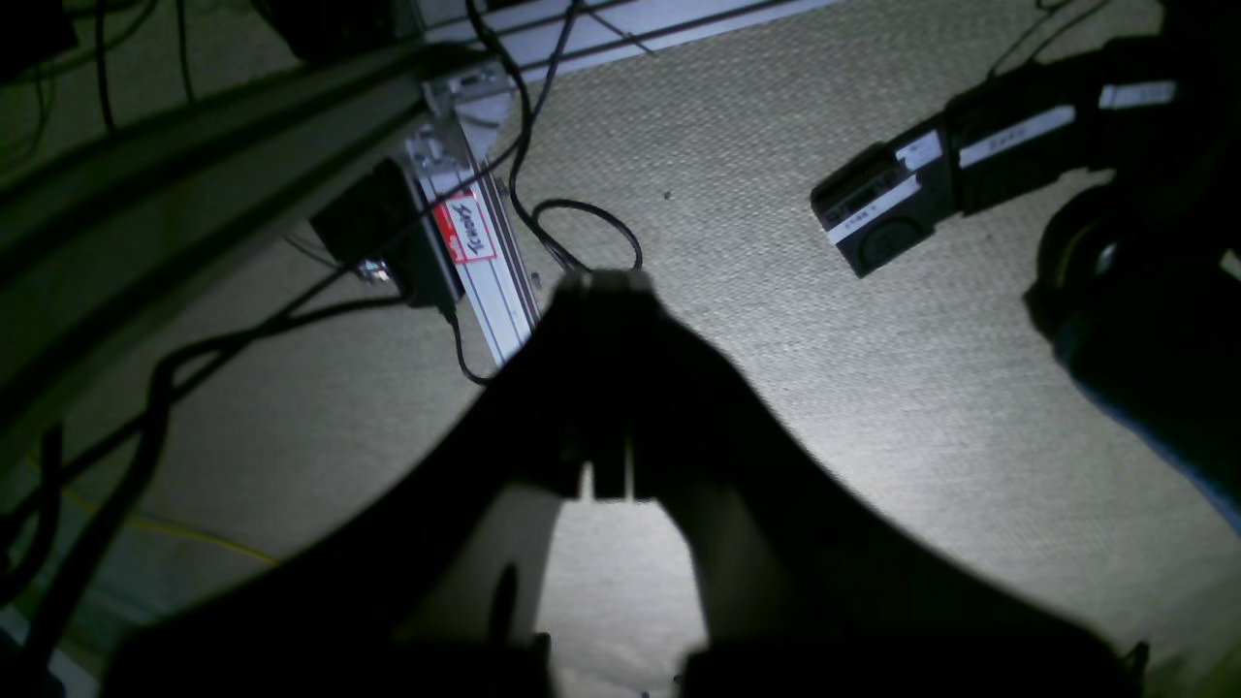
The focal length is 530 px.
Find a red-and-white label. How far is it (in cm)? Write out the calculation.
Position in the image: (459, 214)
Endpoints: (454, 197), (475, 261)
Span in pixels = √((475 − 454)² + (261 − 197)²) = 67 px
Actual span ≈ 7.4 cm
Distance from the camera = focal length × actual span / span in pixels = 530 × 7.4 / 67 = 58.5 cm
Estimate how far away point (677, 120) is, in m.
0.58
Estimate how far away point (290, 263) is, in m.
0.72
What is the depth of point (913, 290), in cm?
68.3
